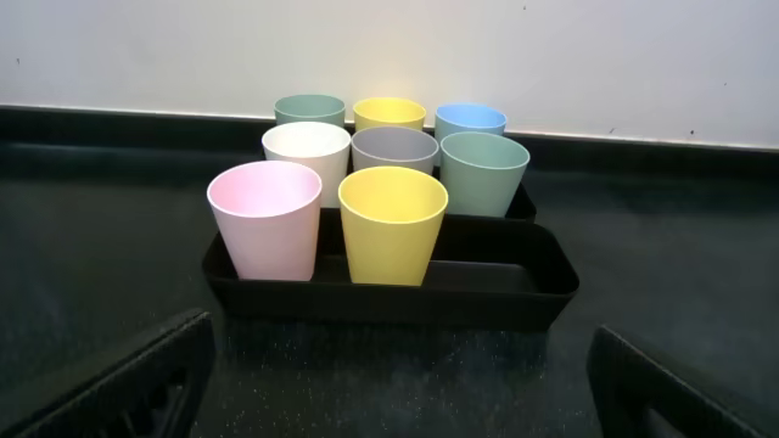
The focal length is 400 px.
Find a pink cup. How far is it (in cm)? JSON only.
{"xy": [263, 194], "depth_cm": 29.6}
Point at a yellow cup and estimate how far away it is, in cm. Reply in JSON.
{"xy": [393, 198], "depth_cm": 30.8}
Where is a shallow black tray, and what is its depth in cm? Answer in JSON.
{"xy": [502, 280], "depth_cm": 33.7}
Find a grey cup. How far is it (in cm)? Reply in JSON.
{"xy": [398, 146], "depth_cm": 38.6}
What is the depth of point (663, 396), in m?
0.06
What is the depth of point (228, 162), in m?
0.50
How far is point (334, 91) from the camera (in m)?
0.48
